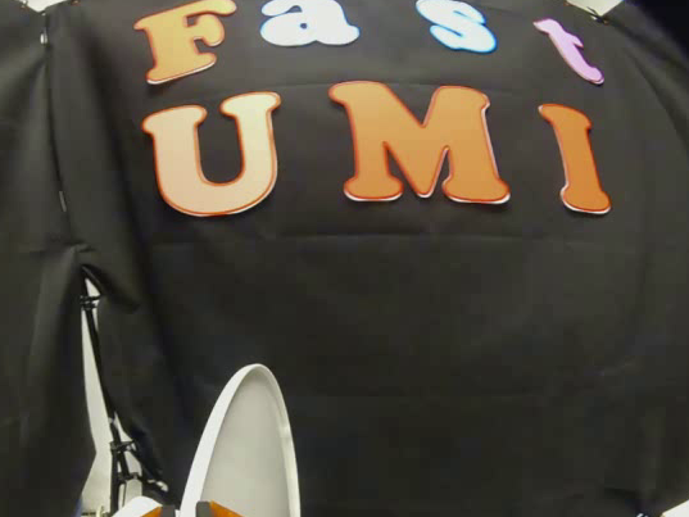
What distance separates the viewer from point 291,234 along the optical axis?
887mm

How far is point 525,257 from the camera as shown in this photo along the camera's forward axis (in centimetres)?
87.3

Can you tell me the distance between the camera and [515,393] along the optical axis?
2.894ft

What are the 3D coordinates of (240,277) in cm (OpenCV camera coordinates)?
(-22.5, 4.7, 89.8)

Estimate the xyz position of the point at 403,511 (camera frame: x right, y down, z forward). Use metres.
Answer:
(0.215, 0.710, 0.907)

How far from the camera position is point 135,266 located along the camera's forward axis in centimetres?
91.3

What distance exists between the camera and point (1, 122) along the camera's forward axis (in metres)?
0.66

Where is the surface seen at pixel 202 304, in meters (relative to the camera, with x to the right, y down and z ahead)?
(-0.321, 0.118, 0.909)

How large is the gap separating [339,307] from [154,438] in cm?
65.6

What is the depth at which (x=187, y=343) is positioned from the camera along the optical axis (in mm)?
916

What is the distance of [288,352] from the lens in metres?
0.90

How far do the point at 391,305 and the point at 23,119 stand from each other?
960 millimetres

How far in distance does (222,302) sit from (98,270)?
1.058 feet

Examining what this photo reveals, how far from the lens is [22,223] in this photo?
0.70 metres

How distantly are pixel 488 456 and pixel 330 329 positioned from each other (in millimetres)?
539

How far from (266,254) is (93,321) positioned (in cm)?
47.9

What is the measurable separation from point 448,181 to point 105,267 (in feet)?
2.66

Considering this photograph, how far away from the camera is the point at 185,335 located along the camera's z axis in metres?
0.92
